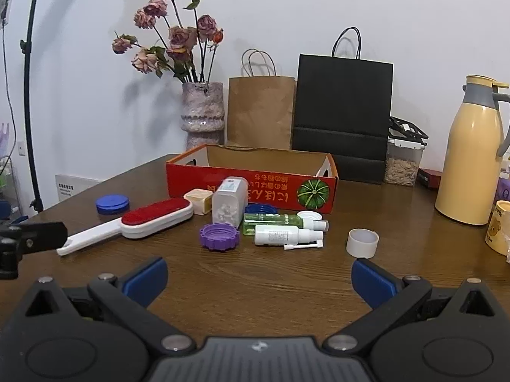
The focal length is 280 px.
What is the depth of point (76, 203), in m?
0.496
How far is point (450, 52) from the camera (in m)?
0.641
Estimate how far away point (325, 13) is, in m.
0.706
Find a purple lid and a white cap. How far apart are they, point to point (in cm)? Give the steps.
Purple lid: pixel (216, 236), depth ~ 37.9 cm
White cap: pixel (362, 243), depth ~ 36.4 cm
Gap across the image ~ 19.8 cm
Depth gap = 37.9 - 36.4 = 1.5 cm
Distance = sqrt(gap across the image**2 + depth gap**2) = sqrt(19.8**2 + 1.5**2) = 19.9 cm
